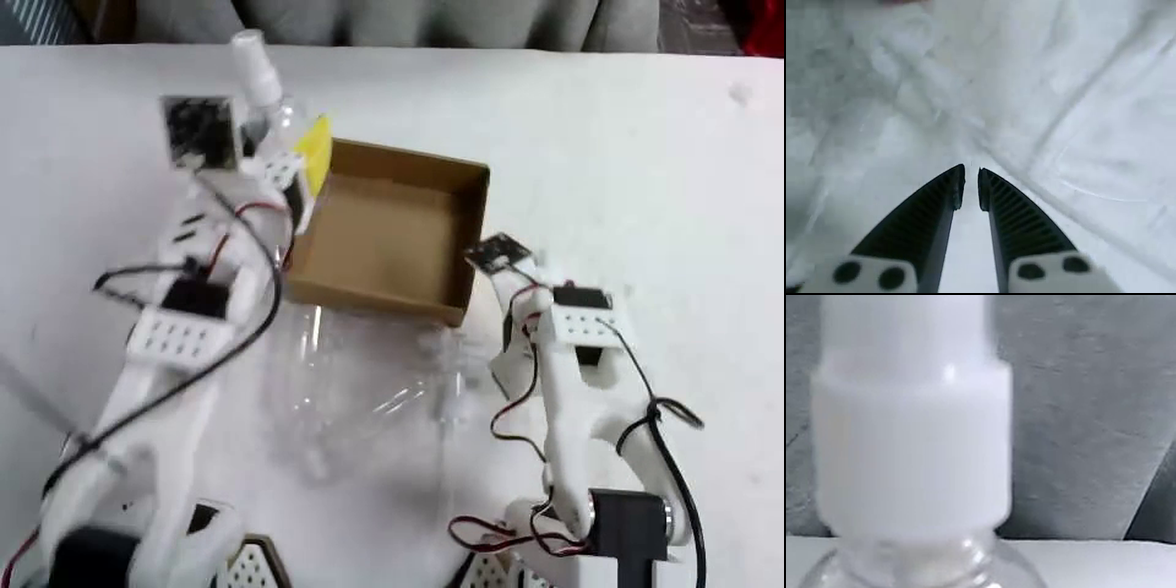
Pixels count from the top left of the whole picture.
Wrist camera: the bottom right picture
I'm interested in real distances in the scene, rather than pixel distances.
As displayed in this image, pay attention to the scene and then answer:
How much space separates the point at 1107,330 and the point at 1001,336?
61mm

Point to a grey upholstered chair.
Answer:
(1132, 386)

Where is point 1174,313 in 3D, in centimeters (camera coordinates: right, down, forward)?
(11.1, -7.3, 40.5)

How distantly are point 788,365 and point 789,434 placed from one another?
4.4cm

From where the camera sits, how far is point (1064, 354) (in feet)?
1.331

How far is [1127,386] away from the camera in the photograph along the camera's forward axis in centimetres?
42.1

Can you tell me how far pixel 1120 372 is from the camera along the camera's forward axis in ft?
1.363

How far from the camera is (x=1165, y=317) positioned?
40.4 cm

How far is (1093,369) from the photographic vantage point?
1.351 feet

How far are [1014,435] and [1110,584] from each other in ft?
0.420

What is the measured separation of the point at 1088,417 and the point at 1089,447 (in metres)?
0.023

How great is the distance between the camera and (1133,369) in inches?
16.36

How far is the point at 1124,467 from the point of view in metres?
0.453

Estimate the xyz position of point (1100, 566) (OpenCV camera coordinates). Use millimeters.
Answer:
(86, 91, 478)

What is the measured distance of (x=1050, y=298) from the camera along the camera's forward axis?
39.0 centimetres
